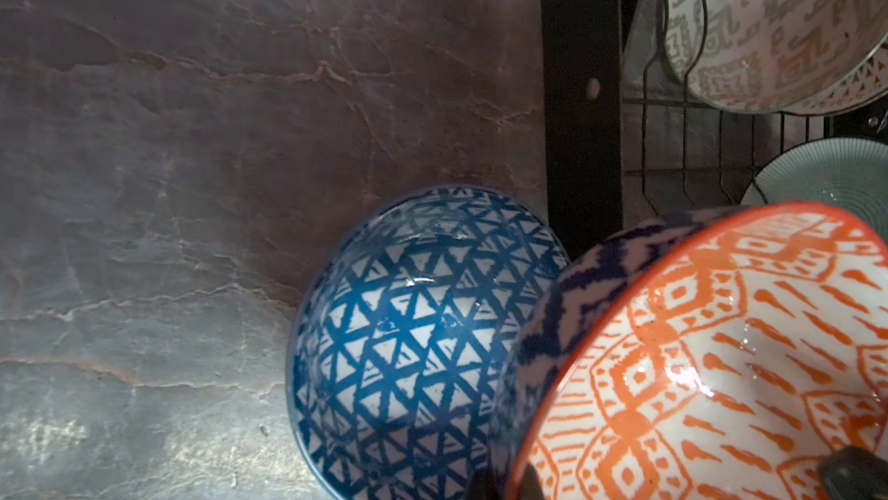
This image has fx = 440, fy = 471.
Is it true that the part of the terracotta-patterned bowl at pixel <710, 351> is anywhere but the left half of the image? yes
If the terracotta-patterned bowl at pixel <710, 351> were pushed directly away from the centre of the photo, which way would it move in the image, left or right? right
